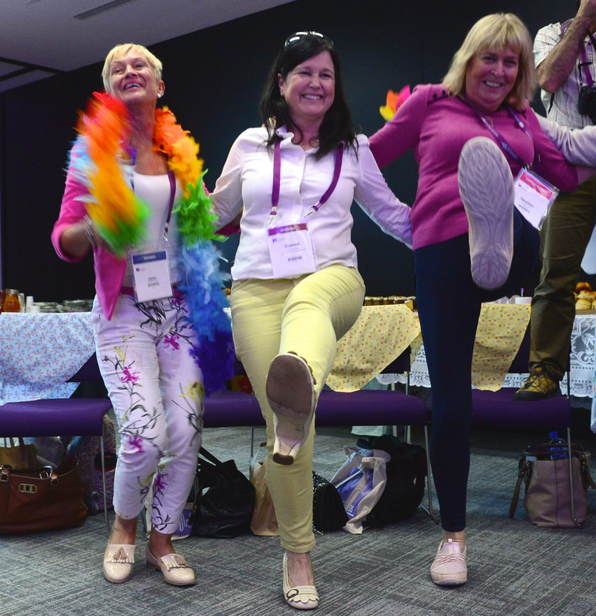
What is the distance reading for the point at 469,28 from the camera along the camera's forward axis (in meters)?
5.12

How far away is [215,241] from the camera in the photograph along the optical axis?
7.31ft

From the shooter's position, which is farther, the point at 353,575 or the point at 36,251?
the point at 36,251

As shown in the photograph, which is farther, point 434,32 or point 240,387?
point 434,32

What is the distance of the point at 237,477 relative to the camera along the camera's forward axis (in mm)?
2701

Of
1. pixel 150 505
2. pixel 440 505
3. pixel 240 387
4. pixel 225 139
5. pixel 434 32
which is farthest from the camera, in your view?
pixel 225 139

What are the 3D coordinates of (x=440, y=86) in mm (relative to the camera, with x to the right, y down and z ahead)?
(426, -664, 2020)

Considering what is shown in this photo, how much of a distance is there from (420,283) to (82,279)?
6959 mm

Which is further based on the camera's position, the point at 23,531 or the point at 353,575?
the point at 23,531

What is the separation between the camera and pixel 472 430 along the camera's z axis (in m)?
5.02

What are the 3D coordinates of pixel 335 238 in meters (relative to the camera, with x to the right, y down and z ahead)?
(0.10, -0.20, 1.88)

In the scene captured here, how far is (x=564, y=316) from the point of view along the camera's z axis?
2.70m

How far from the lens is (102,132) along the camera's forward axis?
6.26ft

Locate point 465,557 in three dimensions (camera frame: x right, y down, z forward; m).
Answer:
(0.51, 0.76, 2.06)

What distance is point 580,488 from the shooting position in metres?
2.68

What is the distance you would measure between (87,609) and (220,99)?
5.75 meters

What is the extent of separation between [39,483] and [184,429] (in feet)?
3.25

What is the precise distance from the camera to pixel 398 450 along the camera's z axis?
2838mm

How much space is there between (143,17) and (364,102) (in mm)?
2611

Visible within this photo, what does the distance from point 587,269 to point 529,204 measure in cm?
97

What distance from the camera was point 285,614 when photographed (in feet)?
5.95

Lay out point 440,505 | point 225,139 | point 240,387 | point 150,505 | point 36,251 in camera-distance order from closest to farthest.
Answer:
point 440,505 < point 150,505 < point 240,387 < point 225,139 < point 36,251

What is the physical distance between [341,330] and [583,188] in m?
1.33
